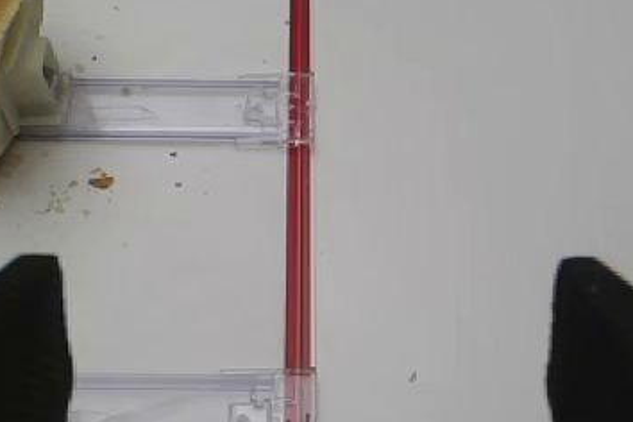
What distance lies between the red strip near (x=299, y=158) and the tips of the gripper in millimeters?
approximately 276 mm
